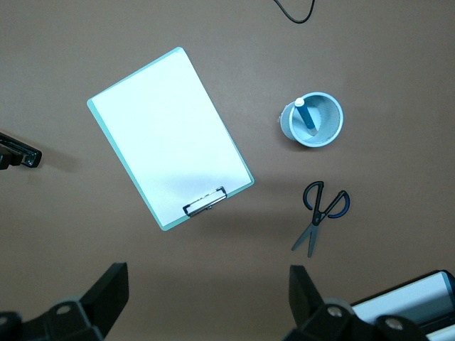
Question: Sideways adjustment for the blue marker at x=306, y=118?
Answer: Right by 14.8cm

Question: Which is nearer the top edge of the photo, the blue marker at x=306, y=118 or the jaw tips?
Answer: The blue marker at x=306, y=118

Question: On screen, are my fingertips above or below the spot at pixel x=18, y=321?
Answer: Above

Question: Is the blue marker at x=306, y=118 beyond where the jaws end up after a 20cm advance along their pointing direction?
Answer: Yes

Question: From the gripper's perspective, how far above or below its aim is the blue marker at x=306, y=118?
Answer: Up by 11.6cm

